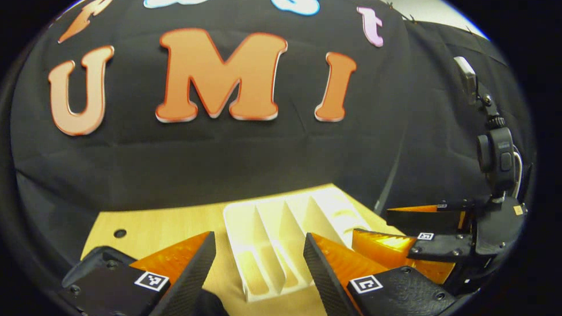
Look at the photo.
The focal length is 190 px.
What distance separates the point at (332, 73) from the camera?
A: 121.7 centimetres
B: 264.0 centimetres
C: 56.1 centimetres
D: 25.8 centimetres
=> C
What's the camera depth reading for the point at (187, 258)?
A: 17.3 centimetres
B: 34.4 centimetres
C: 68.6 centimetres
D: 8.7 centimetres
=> D
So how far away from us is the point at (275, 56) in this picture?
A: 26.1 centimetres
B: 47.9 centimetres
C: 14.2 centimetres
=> B
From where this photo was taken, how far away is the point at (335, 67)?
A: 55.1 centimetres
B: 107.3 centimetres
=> A
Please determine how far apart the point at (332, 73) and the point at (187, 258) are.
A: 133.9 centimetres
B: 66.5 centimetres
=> B
